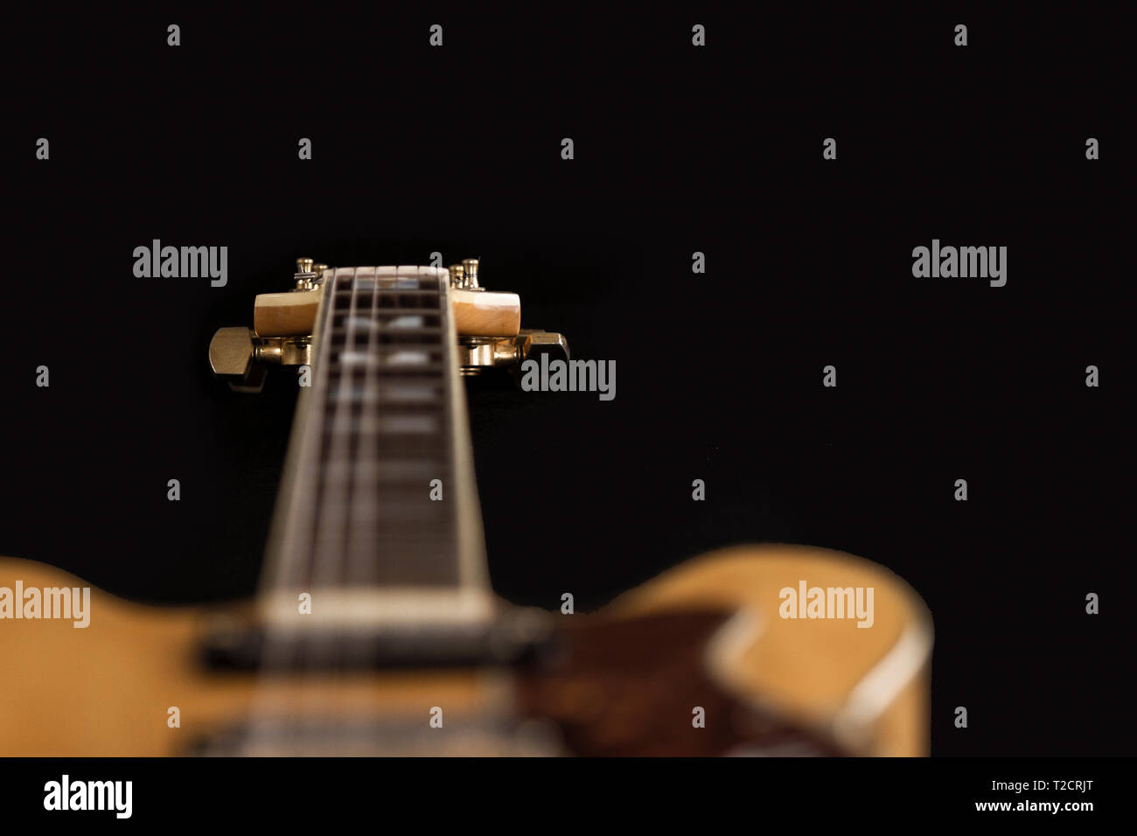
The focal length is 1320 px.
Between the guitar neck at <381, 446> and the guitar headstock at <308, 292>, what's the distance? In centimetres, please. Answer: ~11.1 centimetres
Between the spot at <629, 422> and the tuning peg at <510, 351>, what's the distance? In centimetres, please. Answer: ~9.1 centimetres
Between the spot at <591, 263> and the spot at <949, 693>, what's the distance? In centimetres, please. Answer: ~24.5 centimetres
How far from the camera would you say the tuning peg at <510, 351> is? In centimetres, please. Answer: ~50.2 centimetres
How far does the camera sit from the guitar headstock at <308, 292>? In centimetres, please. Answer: ~47.8 centimetres
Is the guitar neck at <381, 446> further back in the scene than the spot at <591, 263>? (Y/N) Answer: N
